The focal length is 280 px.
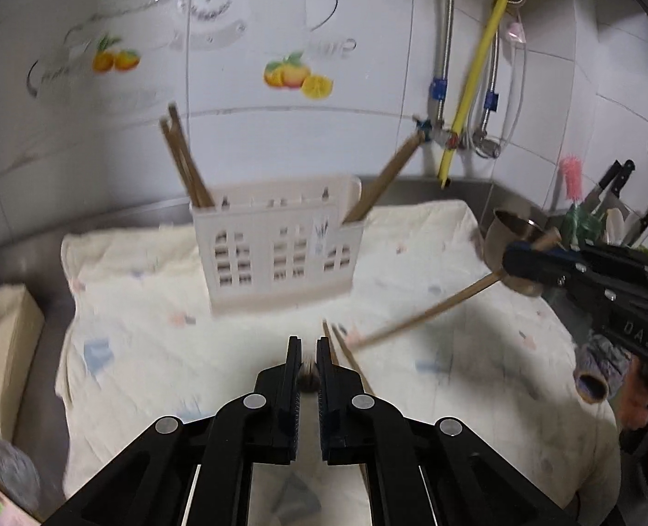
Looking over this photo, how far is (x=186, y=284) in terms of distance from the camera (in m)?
0.333

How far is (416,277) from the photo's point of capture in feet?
1.332

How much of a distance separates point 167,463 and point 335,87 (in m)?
0.409

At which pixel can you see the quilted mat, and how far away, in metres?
[131,299], 0.294 metres

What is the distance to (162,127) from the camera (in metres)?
0.157

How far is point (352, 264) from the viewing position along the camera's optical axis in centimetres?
34.2

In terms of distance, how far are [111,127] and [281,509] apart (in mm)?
424

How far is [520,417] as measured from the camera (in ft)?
0.715

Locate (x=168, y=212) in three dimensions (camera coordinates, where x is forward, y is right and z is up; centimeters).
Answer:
(30.9, -19.0, 6.5)

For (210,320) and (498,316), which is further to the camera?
(498,316)

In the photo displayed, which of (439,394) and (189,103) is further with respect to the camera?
(189,103)

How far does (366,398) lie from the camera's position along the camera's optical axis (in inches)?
3.06

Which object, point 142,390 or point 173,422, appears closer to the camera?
point 173,422

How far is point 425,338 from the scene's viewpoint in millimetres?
310

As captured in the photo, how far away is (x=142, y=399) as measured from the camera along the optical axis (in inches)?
8.10

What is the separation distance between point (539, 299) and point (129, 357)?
604mm

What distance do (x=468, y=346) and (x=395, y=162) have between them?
0.229 metres

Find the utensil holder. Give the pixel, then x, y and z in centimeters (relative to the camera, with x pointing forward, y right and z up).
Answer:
(277,253), at (28.4, -4.7, 1.0)

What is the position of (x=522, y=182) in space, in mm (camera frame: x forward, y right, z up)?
(497, 439, 182)
